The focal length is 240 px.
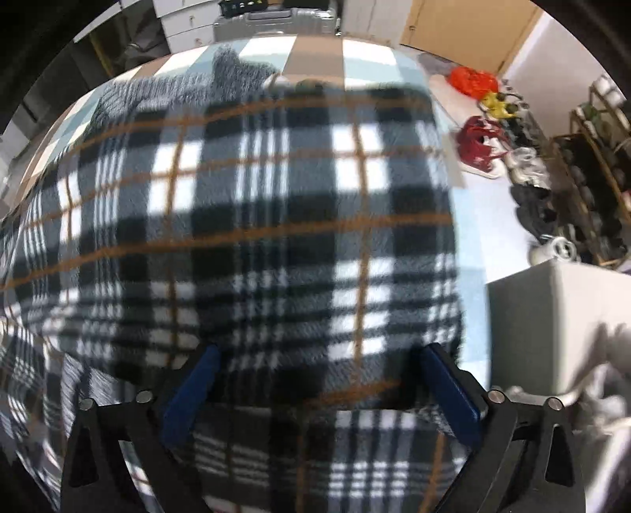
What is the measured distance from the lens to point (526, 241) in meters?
0.70

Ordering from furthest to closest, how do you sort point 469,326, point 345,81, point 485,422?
point 345,81
point 469,326
point 485,422

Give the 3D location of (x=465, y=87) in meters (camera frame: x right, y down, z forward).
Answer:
(0.777, -1.008, 0.861)

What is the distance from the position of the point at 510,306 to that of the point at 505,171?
101.2cm

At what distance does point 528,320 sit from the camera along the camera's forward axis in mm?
125

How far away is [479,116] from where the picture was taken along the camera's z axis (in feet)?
2.14

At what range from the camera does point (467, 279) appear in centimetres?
15.3

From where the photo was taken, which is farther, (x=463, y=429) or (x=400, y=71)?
(x=400, y=71)

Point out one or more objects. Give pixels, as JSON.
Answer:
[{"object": "garment", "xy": [256, 237]}]

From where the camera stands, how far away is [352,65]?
207mm

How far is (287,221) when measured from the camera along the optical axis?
0.368 feet

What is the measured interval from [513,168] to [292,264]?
112.0 centimetres

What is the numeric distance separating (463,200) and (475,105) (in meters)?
1.31

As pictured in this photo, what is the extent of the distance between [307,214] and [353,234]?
24mm

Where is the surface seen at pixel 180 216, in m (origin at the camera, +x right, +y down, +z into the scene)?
(-0.073, -0.029, 0.107)

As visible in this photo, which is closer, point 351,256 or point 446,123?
point 351,256

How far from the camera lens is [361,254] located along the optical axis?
11.4cm

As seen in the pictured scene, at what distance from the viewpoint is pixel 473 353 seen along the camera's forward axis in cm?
14.0
